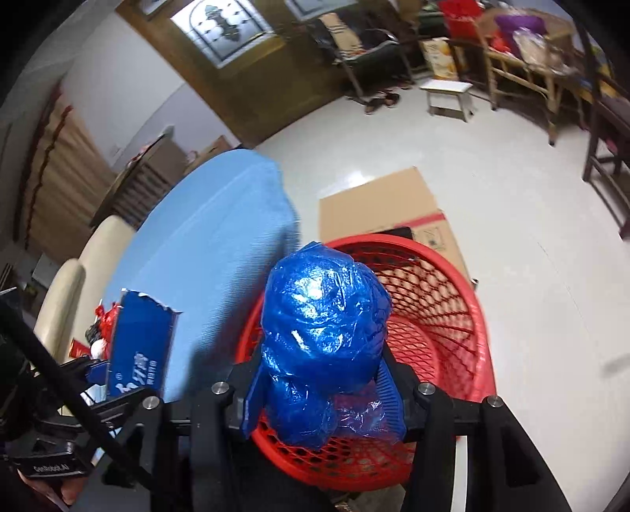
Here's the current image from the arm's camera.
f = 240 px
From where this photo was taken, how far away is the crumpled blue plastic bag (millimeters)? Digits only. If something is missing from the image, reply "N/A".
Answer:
92
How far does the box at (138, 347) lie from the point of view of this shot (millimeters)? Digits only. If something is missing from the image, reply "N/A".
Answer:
111
